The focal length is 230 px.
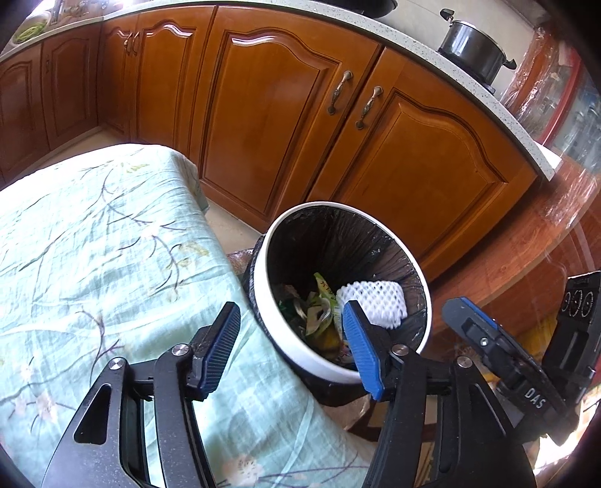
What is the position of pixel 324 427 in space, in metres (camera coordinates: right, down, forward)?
(0.028, 0.143, 0.141)

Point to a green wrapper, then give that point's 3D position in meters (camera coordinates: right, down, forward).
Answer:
[319,300], at (0.034, 0.060, 0.252)

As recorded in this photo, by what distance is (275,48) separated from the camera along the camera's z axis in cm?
38.4

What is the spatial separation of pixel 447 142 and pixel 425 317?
373 millimetres

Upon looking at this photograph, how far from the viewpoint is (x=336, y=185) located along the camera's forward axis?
1.821 feet

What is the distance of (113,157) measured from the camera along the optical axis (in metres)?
0.235

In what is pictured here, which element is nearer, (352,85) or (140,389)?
(140,389)

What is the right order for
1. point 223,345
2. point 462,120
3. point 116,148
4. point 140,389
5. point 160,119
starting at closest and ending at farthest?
point 140,389, point 223,345, point 116,148, point 462,120, point 160,119

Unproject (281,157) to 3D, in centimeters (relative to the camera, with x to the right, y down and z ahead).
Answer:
(-1.9, -23.2, 57.1)

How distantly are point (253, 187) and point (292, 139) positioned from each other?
0.697 ft

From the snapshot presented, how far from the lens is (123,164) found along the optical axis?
0.761 feet

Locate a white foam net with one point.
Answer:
(375, 300)

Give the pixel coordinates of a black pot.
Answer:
(473, 49)

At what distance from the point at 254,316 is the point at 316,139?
1.468 feet

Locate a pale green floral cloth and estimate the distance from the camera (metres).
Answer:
(94, 255), 0.160 metres

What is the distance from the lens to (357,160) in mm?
492

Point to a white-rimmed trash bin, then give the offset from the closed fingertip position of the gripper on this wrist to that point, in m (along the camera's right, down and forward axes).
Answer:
(262,296), offset (-0.020, 0.004, 0.047)

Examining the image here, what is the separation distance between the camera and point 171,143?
72.1 centimetres

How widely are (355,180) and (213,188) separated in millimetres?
489

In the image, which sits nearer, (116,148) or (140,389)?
(140,389)

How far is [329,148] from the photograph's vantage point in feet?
1.653

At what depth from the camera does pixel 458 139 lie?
343mm
